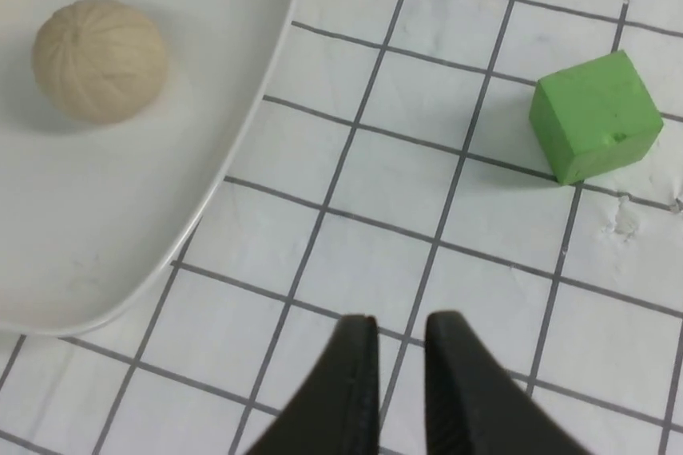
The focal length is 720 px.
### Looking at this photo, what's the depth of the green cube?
26.5 cm

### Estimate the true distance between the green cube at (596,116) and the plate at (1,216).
23.6 cm

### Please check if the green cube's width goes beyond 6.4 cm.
no

